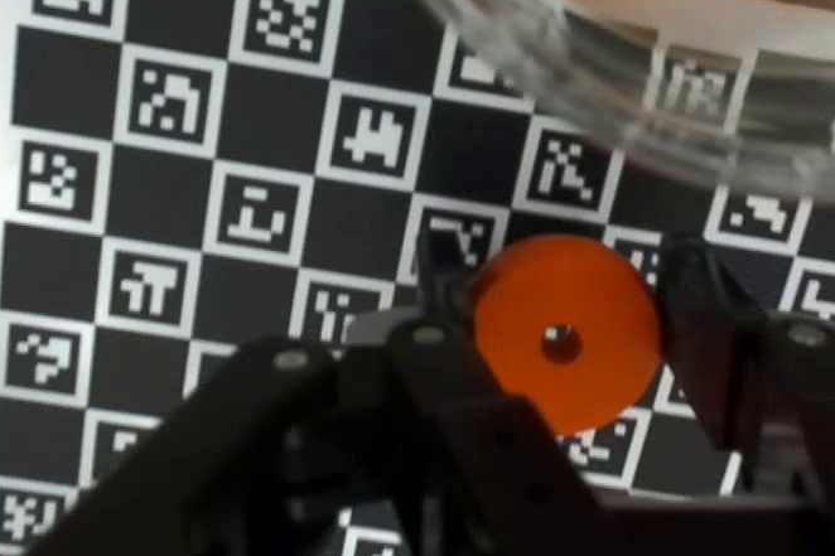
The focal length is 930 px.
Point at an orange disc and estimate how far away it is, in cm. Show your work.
Position in the image: (582, 375)
Edges: (505, 250), (630, 406)
Apparent span = √((630 - 505)² + (406 - 250)²) = 200 px
Physical span ≈ 3.5 cm
Distance = focal length · physical span / apparent span = 930 · 3.5 / 200 = 16.3 cm
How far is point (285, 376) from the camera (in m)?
0.12
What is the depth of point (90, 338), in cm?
19.2
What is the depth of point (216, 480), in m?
0.10
